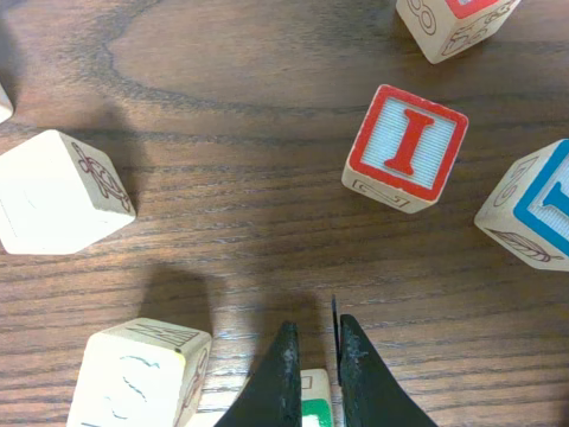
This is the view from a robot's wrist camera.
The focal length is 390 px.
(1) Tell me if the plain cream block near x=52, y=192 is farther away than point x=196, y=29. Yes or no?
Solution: no
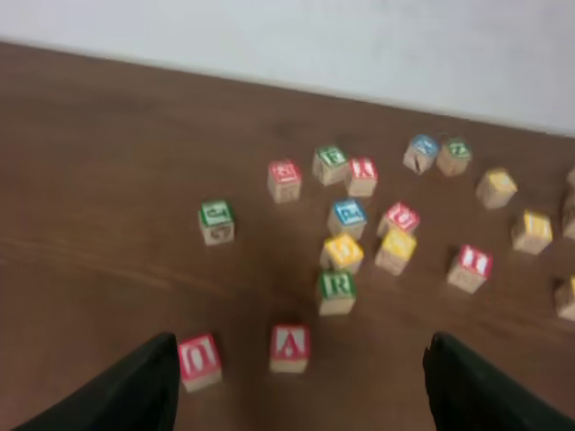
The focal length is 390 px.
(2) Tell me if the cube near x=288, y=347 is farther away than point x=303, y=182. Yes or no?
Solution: no
